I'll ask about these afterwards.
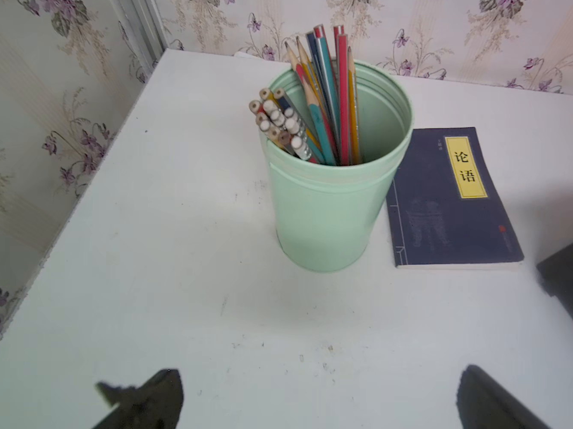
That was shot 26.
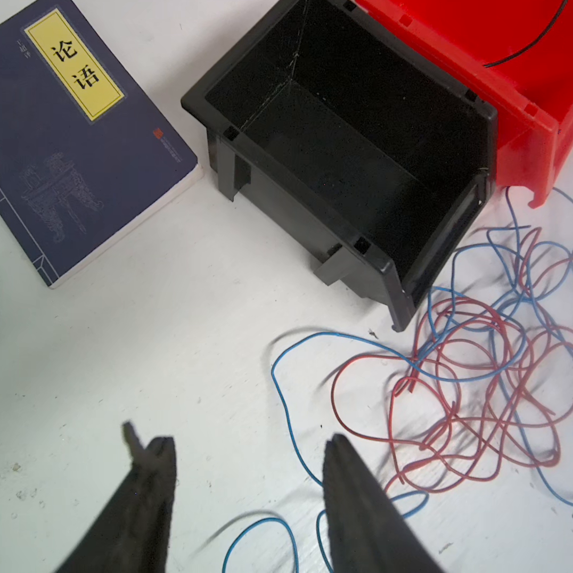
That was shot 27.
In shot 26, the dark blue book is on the right.
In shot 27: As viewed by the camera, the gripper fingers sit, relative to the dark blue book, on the right.
